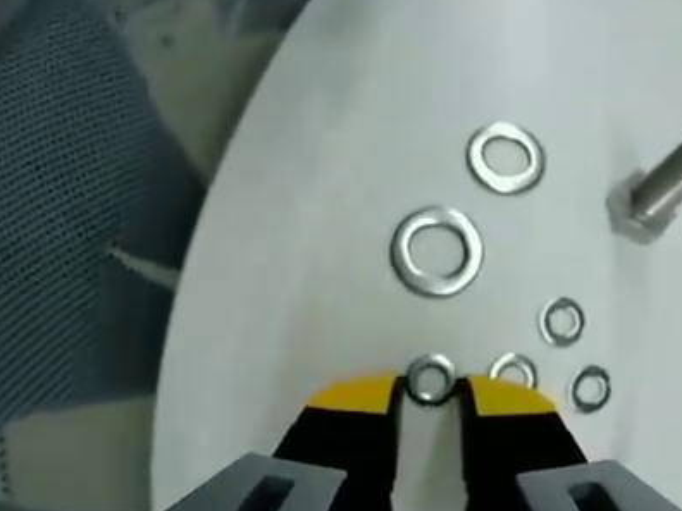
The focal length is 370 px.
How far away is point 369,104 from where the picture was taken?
164mm

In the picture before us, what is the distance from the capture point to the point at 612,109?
0.137m

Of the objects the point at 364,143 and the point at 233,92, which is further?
the point at 233,92

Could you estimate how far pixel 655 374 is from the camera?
0.100 m

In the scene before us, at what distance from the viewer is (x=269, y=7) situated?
20.9 cm

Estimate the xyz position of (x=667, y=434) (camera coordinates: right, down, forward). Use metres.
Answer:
(0.125, 0.081, 0.090)

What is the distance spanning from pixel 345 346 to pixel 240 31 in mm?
202

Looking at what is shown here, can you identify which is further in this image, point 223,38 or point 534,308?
point 223,38

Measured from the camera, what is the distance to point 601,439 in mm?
99

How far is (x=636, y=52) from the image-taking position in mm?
144

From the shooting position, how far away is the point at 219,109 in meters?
0.195

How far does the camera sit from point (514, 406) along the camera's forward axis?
0.268 feet

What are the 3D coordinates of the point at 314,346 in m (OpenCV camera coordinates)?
(-0.011, 0.034, 0.135)

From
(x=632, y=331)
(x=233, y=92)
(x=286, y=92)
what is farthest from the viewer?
(x=233, y=92)

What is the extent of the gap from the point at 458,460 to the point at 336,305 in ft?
0.242

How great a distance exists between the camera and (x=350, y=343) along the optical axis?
0.436 feet

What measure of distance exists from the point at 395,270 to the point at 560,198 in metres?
0.076

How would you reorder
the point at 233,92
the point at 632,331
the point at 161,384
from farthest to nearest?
the point at 233,92 > the point at 161,384 > the point at 632,331

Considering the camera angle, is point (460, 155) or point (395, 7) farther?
point (395, 7)

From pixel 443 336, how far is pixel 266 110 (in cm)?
13.8

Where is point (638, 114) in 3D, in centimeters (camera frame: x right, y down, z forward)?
(15.3, -7.3, 13.3)

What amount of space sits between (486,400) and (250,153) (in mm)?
146

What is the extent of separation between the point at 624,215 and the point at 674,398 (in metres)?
0.085
